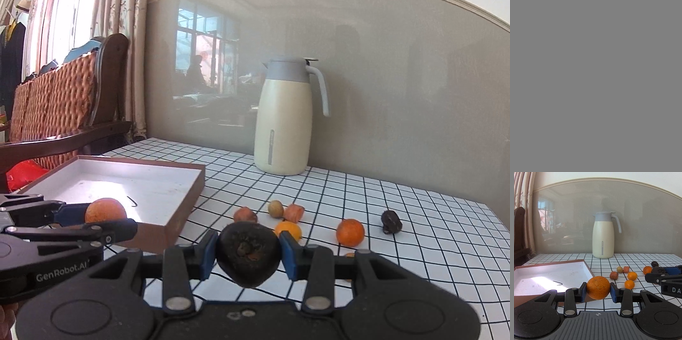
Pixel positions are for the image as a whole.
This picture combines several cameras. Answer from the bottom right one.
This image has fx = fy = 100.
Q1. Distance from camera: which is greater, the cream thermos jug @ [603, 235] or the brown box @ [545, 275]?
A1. cream thermos jug

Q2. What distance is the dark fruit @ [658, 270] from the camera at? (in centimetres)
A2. 16.2

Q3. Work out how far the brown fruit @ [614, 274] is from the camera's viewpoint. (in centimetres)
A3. 34.1

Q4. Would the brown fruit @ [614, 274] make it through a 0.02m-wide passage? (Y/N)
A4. N

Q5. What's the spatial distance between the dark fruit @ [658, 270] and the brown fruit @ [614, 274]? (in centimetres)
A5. 19.1

